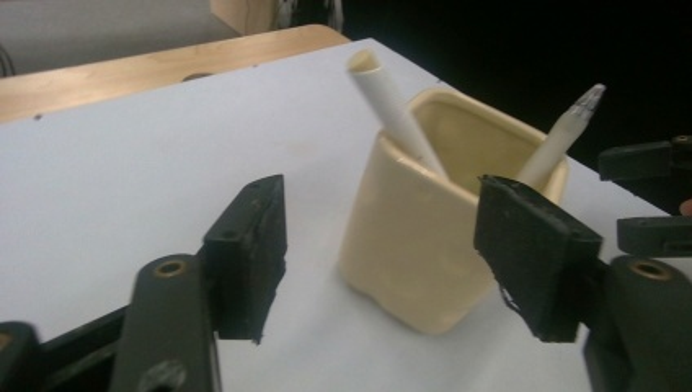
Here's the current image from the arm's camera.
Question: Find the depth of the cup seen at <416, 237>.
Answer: About 0.164m.

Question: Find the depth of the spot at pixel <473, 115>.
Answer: About 0.196m.

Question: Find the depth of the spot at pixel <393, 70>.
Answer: About 0.449m.

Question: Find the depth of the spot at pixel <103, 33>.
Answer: About 1.639m.

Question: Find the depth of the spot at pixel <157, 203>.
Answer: About 0.241m.

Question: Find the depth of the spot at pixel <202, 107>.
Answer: About 0.323m.

